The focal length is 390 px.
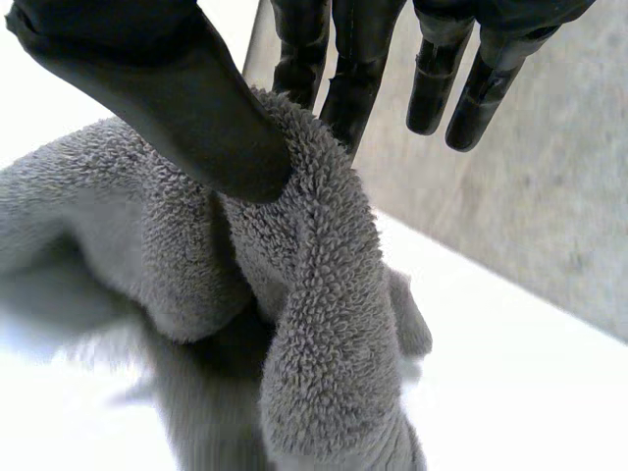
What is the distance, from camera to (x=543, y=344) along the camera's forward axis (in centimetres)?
46.1

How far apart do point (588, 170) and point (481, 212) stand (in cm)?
15.3

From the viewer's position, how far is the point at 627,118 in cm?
49.5

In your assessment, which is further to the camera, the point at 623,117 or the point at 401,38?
the point at 401,38

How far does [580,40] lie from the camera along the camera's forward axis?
0.52 m

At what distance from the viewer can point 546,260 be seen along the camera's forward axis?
570mm

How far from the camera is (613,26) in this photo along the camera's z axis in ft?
1.62

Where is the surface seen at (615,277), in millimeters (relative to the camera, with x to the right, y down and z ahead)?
(414, 61, 519)

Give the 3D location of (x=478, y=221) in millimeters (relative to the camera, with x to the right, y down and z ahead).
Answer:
(272, -18, 625)

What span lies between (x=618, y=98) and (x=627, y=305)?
27.4 centimetres

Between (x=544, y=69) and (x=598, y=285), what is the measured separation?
1.030ft

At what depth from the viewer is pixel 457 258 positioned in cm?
63.1

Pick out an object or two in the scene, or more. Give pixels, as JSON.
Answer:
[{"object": "towel", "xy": [315, 293]}]

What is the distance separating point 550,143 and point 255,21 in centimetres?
68.5

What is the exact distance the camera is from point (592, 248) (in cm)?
53.3

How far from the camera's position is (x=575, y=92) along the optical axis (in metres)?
0.53
